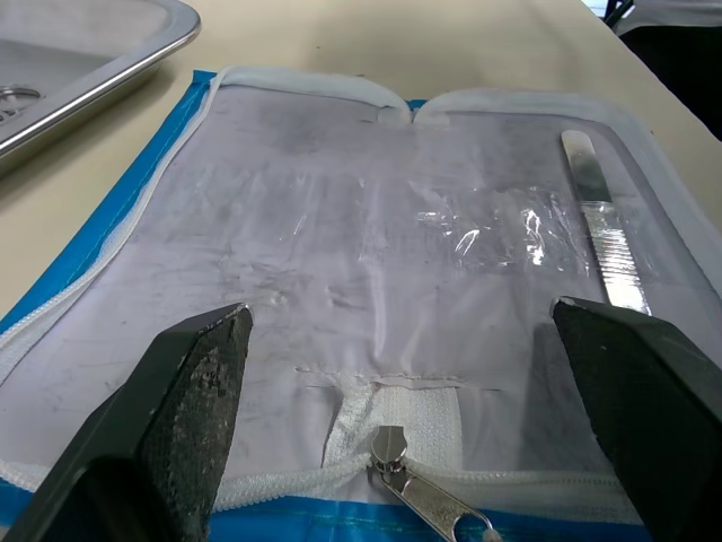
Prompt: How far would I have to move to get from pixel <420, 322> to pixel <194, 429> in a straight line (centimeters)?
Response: ~6 cm

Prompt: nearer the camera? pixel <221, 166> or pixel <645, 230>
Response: pixel <645, 230>

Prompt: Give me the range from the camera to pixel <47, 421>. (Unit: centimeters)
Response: ~9 cm

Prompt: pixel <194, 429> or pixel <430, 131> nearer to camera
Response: pixel <194, 429>

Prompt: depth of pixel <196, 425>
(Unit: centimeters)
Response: ~7 cm

